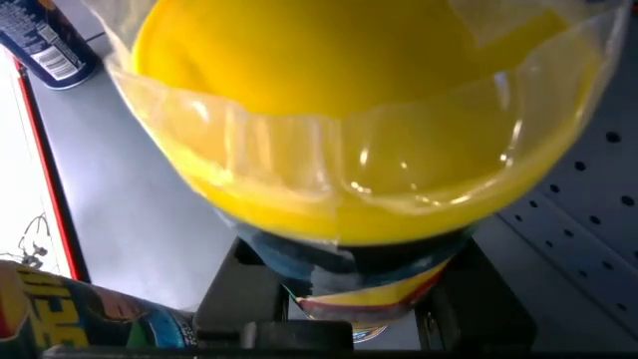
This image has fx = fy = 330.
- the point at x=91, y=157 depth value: 0.320 m.
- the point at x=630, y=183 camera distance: 0.157 m.
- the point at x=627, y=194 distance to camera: 0.161 m.
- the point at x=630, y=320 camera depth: 0.199 m.
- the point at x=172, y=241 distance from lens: 0.267 m.
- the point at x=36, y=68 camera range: 0.351 m.
